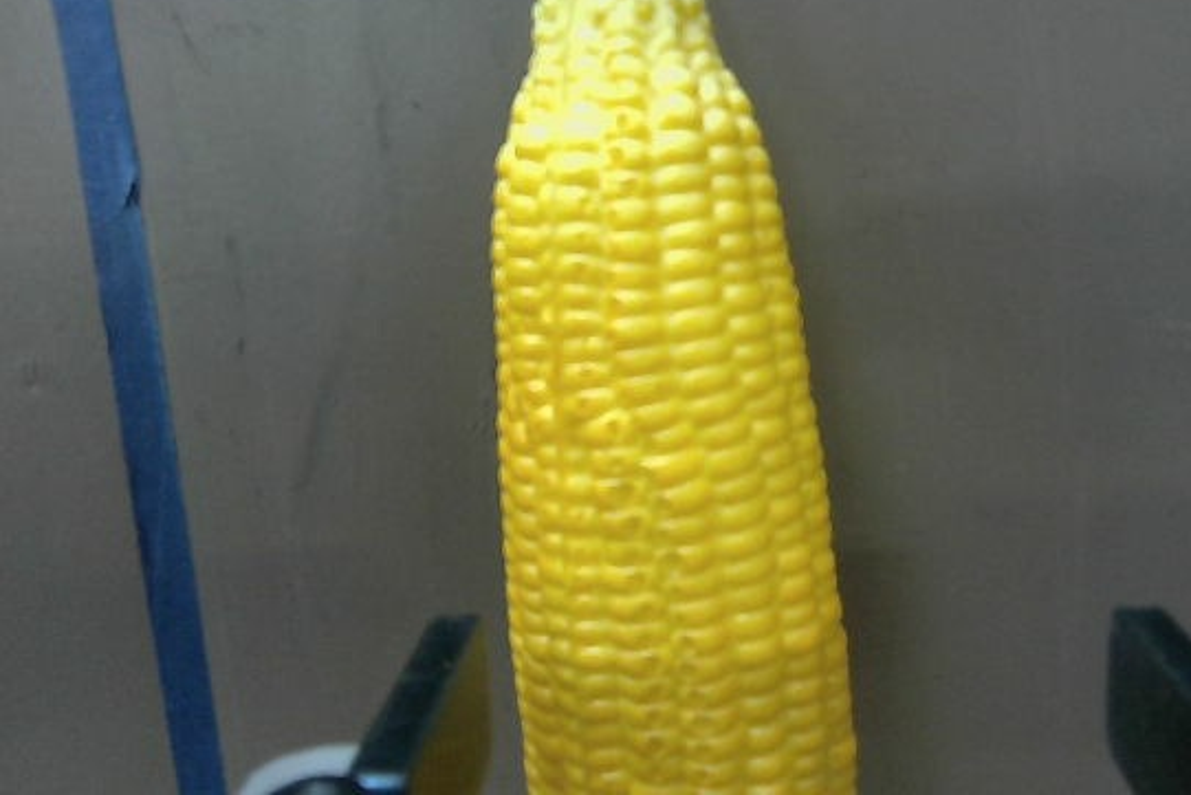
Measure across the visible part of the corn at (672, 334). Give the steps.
True span ≈ 4.3 cm
Opposite edges: (497, 351), (801, 322)
Span in the image = √((801 − 497)² + (351 − 322)²) = 305 px
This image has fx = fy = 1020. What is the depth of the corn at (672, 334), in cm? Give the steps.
Distance = focal length × true span ÷ span in the image = 1020 × 4.3 ÷ 305 = 14.4 cm
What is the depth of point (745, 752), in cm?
13.8
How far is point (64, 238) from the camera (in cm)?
17.7
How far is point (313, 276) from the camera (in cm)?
17.5
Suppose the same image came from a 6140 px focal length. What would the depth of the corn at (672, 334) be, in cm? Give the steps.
Distance = focal length × true span ÷ span in the image = 6140 × 4.3 ÷ 305 = 86.6 cm
